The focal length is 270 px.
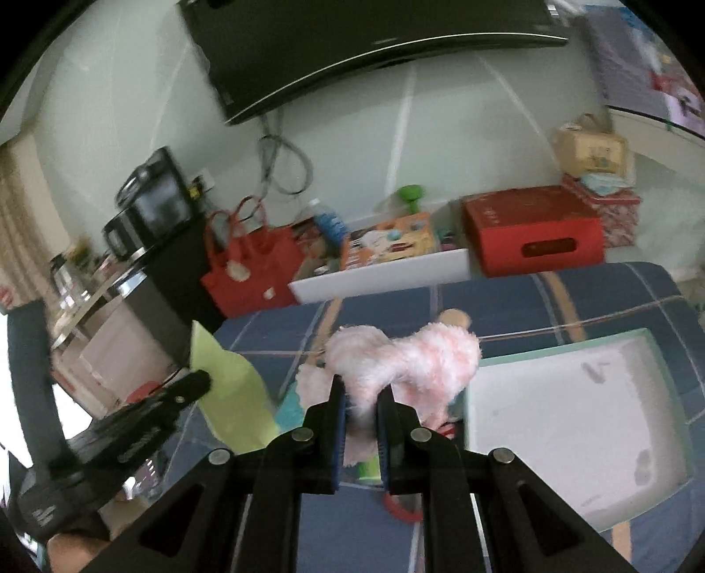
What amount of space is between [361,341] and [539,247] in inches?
21.80

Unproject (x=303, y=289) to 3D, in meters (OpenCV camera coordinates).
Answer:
(-0.127, -0.051, 0.636)

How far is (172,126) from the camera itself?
0.653 metres

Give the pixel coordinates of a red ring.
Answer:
(397, 507)

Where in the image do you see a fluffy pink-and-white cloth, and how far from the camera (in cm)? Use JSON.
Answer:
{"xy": [410, 357], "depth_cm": 11.9}

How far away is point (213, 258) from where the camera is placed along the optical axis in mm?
655

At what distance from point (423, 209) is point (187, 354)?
94.0cm

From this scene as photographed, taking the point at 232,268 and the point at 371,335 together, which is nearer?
the point at 371,335

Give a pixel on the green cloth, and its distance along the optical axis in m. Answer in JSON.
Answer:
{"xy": [229, 388], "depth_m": 0.211}

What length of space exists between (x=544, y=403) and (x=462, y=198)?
617mm

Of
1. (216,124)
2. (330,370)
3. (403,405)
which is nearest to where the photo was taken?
(403,405)

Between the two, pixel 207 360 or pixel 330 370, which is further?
pixel 207 360

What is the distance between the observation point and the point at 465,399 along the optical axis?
28.4 centimetres

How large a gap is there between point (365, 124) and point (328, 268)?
419 millimetres

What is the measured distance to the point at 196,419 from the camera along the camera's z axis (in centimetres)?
42.8

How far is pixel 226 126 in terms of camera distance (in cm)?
65.7

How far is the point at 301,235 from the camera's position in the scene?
726 millimetres

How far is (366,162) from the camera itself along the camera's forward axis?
69.4 centimetres

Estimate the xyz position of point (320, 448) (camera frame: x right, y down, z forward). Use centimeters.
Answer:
(-1.1, 4.2, 7.5)

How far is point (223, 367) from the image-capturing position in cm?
21.1
